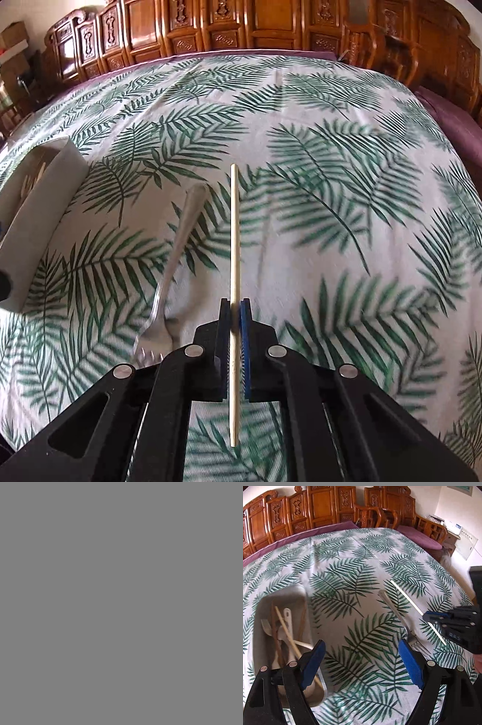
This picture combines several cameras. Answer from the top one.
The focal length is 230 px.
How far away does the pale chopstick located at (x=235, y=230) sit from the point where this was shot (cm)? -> 15.2 cm
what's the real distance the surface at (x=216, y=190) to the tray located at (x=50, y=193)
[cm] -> 18.0 cm
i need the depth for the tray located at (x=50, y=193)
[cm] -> 17.6 cm
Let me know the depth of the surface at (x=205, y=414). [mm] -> 108 mm
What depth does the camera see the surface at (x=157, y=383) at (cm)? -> 5.8 cm
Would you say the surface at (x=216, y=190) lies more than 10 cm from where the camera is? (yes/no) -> Yes
